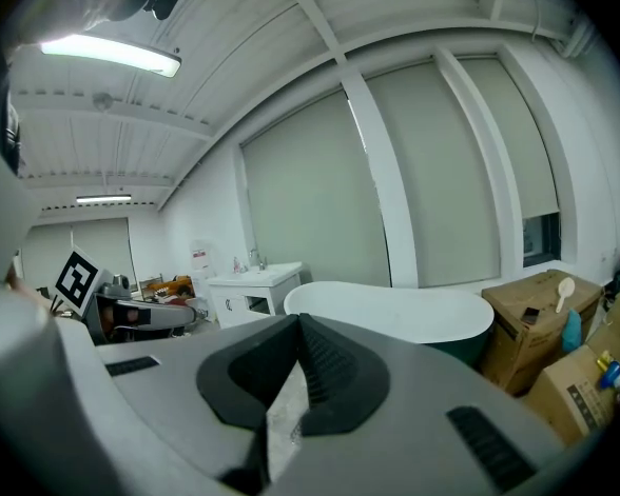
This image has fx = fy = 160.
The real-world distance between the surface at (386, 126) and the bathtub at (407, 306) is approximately 1.54 m.
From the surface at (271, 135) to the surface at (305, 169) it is 0.72 m.
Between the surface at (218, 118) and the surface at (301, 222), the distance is 1.83 m.
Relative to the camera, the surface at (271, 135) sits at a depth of 1.69 m.
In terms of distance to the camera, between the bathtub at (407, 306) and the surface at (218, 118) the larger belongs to the surface at (218, 118).
